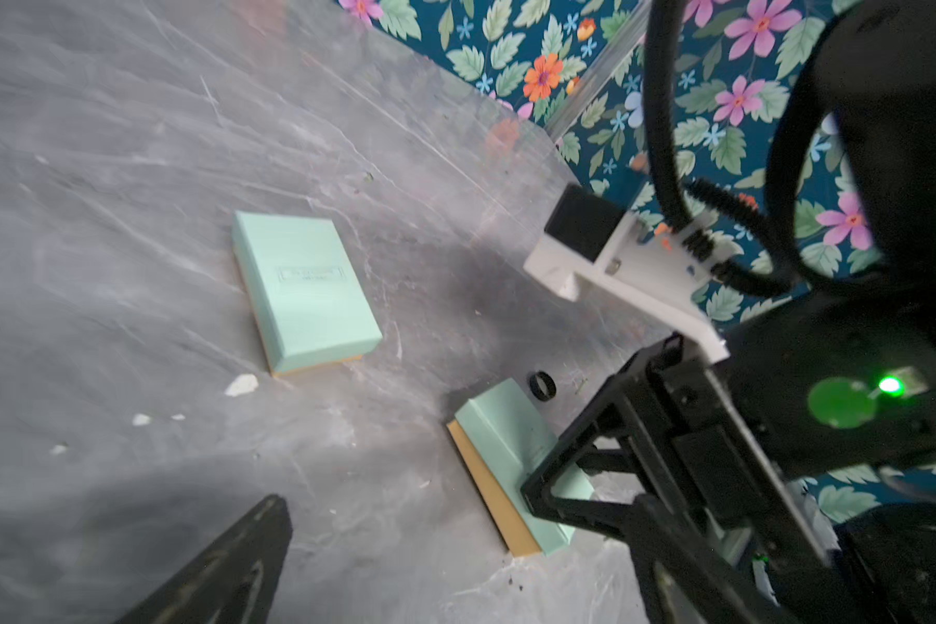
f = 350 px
Question: need to line up on the box at (313, 313), how much each way
In millimetres, please.
Answer: 72mm to the left, 13mm up

